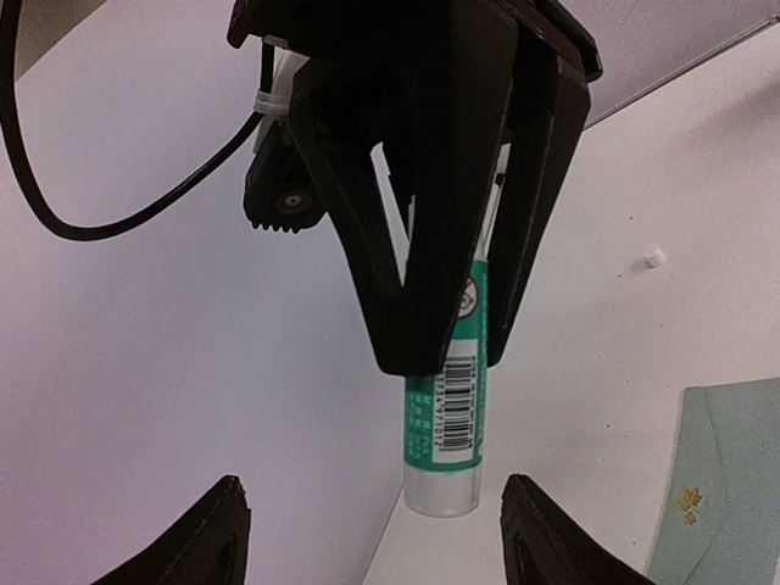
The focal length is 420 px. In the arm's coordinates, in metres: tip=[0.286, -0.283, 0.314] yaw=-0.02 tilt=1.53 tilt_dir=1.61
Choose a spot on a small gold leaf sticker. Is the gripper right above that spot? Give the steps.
Small gold leaf sticker: pixel (689, 502)
Where the gripper would land: (719, 572)
Error right in the picture ≈ 0.002 m
Error up in the picture ≈ 0.068 m
Picture right, in the arm's axes = (cos(yaw), sin(yaw)) = (cos(-0.02), sin(-0.02)) = (1.000, -0.020)
Picture up, in the arm's axes = (-sin(yaw), cos(yaw)) = (0.020, 1.000)
Move = error right * picture right + error up * picture up = 0.002 * (1.000, -0.020) + 0.068 * (0.020, 1.000) = (0.003, 0.068) m
Target = tip + move = (0.286, -0.283) + (0.003, 0.068) = (0.289, -0.215) m
Distance to move = sqrt(0.003^2 + 0.068^2) = 0.068 m
Lined up (within 0.02 m)? 0.068 >= 0.02, so no
